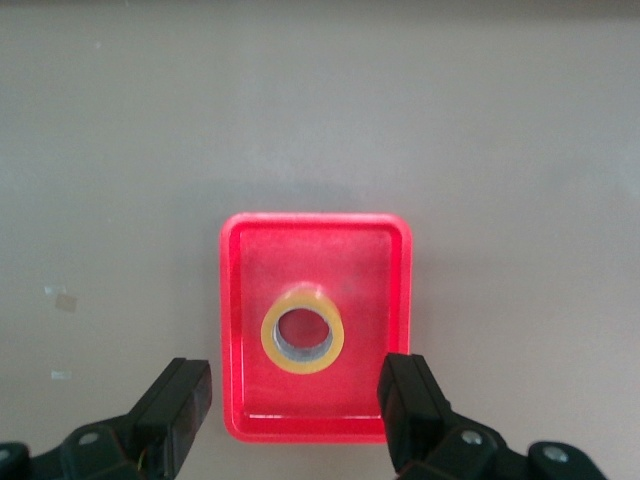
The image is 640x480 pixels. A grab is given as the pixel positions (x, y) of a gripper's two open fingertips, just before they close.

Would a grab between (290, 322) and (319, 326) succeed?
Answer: No

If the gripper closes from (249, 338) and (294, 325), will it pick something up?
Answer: Yes

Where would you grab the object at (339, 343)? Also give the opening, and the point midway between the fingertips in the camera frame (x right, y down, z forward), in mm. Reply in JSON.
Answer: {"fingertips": [[257, 320], [286, 325]], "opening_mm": 42, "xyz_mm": [-72, 117, 557]}

